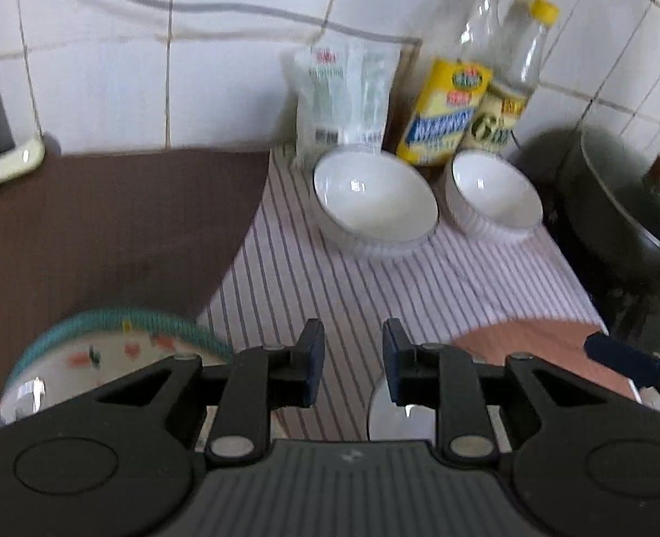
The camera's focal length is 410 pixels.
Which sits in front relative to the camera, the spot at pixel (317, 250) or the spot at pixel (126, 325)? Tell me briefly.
It looks like the spot at pixel (126, 325) is nearer.
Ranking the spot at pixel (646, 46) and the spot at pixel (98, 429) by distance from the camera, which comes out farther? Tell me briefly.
The farther one is the spot at pixel (646, 46).
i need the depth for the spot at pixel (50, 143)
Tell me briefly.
Roughly 0.360 metres from the viewpoint.
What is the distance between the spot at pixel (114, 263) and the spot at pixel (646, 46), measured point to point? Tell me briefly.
The distance is about 0.774 metres.
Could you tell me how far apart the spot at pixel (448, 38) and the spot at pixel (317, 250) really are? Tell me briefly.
~0.246 metres
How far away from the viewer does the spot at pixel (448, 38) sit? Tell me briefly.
It's roughly 0.343 metres from the lens.
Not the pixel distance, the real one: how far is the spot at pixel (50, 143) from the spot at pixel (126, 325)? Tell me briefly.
About 0.266 metres, straight-line.
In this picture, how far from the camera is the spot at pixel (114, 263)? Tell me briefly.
Looks like 0.319 metres.
